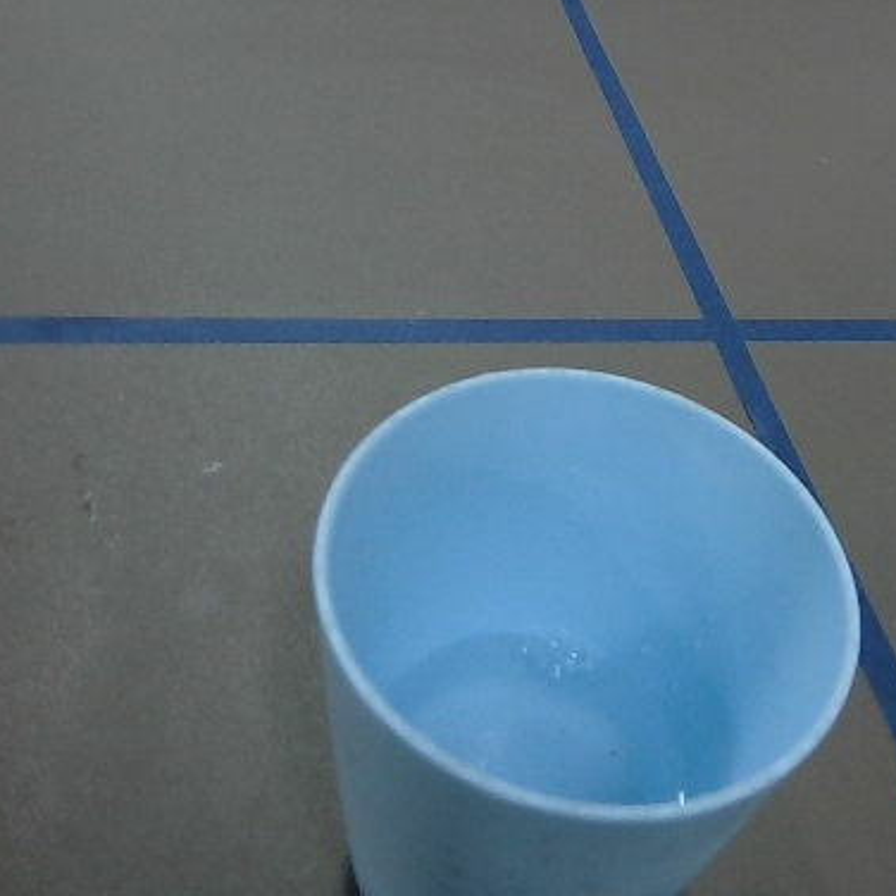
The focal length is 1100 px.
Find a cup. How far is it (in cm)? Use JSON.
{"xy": [587, 596], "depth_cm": 20.6}
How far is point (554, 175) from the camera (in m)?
0.386
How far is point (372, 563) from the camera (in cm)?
17.3
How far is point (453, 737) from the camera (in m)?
0.207
